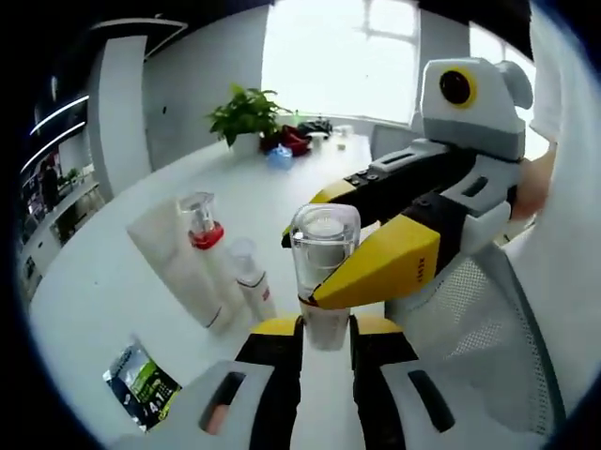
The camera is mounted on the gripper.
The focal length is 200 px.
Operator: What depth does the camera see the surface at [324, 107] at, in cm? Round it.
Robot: 186
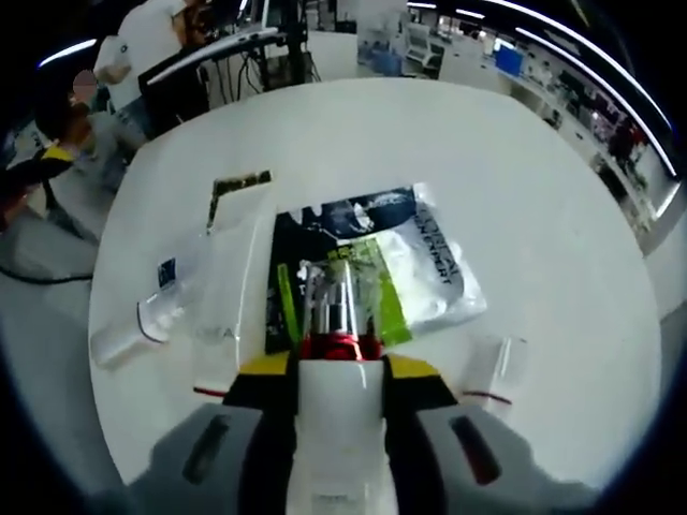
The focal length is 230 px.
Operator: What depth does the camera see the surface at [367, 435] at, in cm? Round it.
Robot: 7
